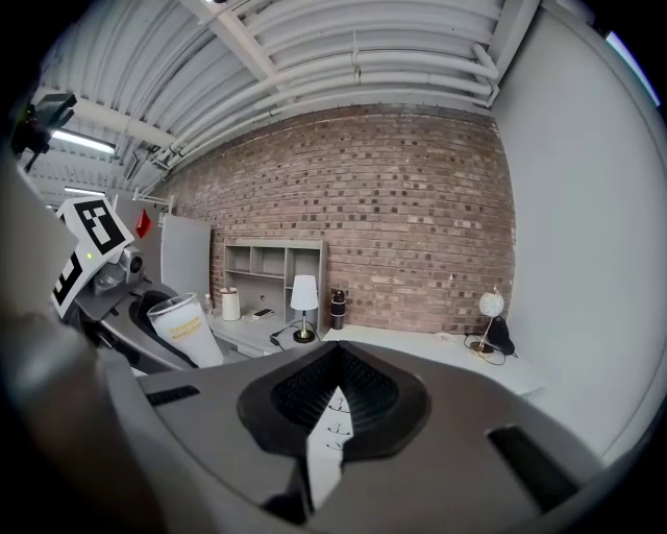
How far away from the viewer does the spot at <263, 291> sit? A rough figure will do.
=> The spot at <263, 291> has a depth from the camera of 125 centimetres.
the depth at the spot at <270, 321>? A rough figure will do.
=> In this image, the depth of the spot at <270, 321> is roughly 106 centimetres.
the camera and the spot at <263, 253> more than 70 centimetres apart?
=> Yes
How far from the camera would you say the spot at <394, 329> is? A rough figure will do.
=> Looking through the camera, the spot at <394, 329> is about 100 centimetres away.
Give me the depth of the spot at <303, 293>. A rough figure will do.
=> The estimated depth of the spot at <303, 293> from the camera is 82 centimetres.
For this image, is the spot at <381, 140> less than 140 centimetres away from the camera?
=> Yes
